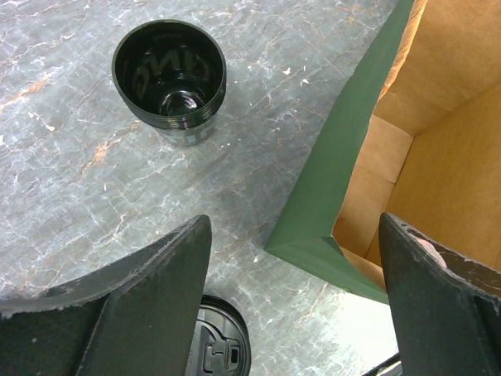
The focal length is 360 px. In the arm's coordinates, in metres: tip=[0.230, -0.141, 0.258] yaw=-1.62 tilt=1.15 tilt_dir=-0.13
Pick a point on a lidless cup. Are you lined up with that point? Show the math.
Lidless cup: at (169, 74)
Where the gripper would land if it went straight down: (256, 253)
Error right in the picture ~ -0.094 m
Error up in the picture ~ 0.173 m
Picture right, in the arm's axes = (cos(yaw), sin(yaw)) = (cos(-1.62), sin(-1.62)) = (-0.049, -0.999)
Picture up, in the arm's axes = (-sin(yaw), cos(yaw)) = (0.999, -0.049)
Move = error right * picture right + error up * picture up = -0.094 * (-0.049, -0.999) + 0.173 * (0.999, -0.049) = (0.177, 0.085) m
Goal = tip + move = (0.230, -0.141) + (0.177, 0.085) = (0.407, -0.056) m
Distance to move = sqrt(0.177**2 + 0.085**2) = 0.196 m
Lined up (within 0.02 m)? 0.196 >= 0.02, so no
